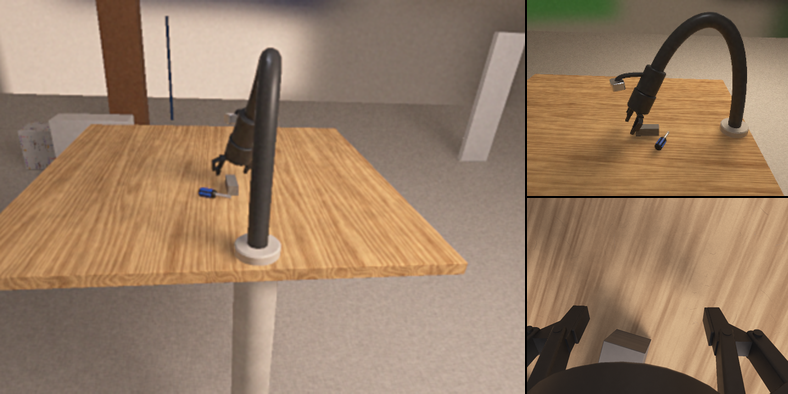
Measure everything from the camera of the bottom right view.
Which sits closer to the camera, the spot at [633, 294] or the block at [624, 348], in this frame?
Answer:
The block at [624, 348]
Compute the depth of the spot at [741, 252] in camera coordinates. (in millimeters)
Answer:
Approximately 143 millimeters
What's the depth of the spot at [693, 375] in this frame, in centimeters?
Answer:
Approximately 15.4 centimeters
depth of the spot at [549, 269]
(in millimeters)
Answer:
Approximately 157 millimeters
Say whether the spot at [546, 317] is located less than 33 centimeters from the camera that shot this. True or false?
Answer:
True
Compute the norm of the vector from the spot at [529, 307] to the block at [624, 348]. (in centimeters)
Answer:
Approximately 8.7 centimeters
